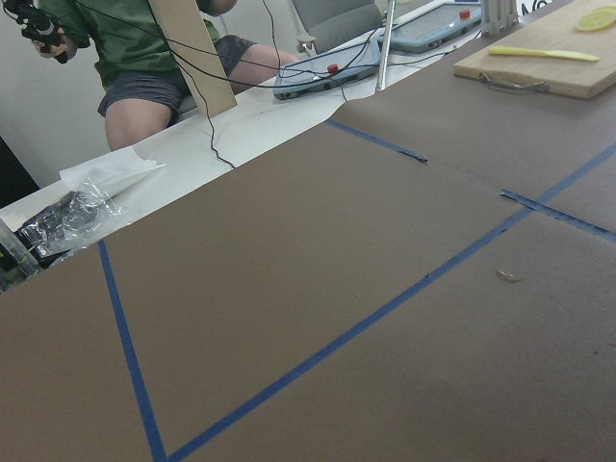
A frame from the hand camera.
depth reading for the point at 280,95 (inches)	46.7
measured depth of the point at 208,206 (inches)	24.8
distance from camera to the point at 494,355 (inches)	12.8
the point at 141,68 depth estimate (inches)	56.9
farther one between the point at 175,285 and the point at 1,277	point at 1,277
distance from camera to the point at 40,217 (inches)	34.9
point-to-point distance the point at 1,277–the point at 175,285 (inches)	13.4
spatial distance the point at 494,355 to the point at 208,206 (inches)	17.0
